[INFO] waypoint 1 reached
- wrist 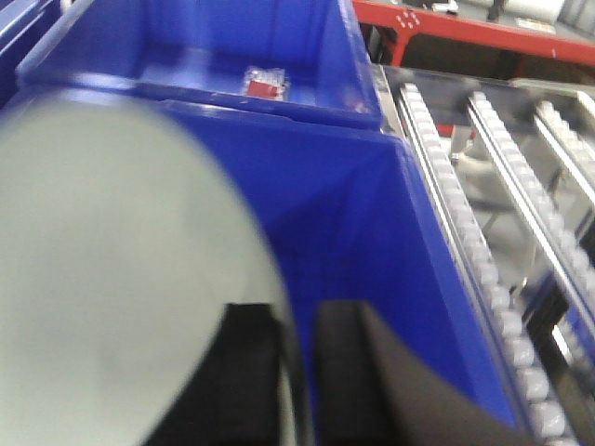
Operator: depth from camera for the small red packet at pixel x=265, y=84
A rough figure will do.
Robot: The camera is 75 cm from the small red packet at pixel x=265, y=84.
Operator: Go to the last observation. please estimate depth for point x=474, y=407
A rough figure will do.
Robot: I'd estimate 7 cm.
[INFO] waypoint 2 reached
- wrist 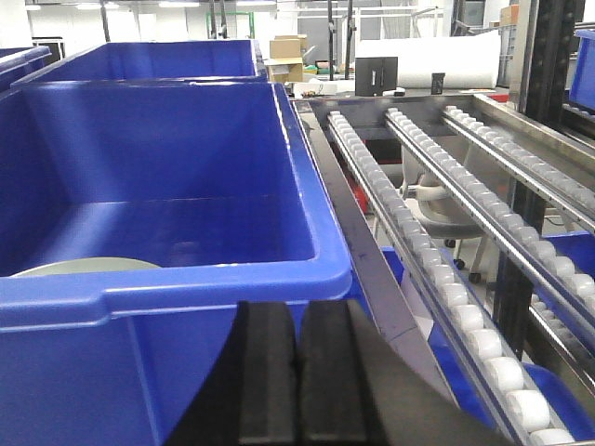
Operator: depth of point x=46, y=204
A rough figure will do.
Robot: Estimated at 60 cm.
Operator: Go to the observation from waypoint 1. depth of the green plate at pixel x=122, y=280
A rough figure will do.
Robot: It's about 16 cm away.
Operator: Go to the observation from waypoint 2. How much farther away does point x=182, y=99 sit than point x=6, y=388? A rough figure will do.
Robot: 39 cm behind.
